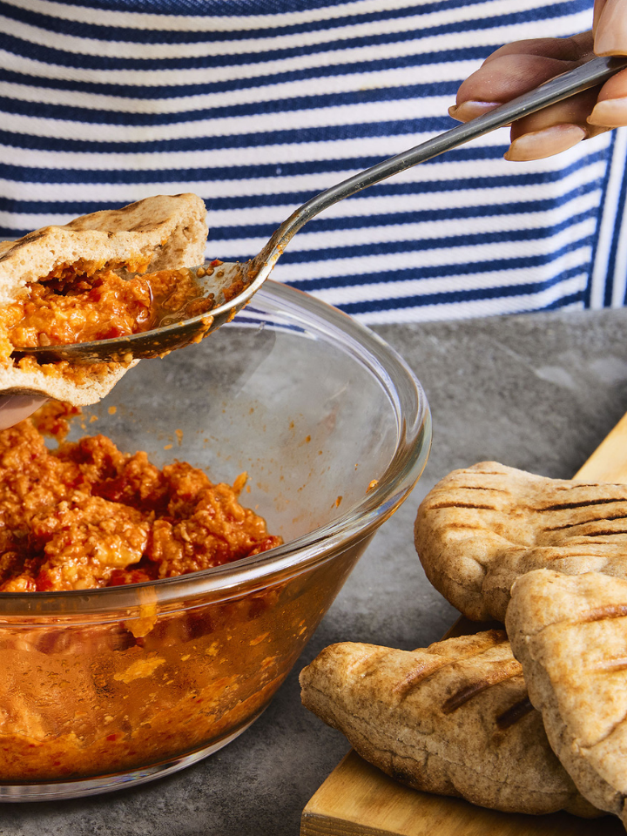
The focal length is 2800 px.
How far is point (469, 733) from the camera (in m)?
0.654
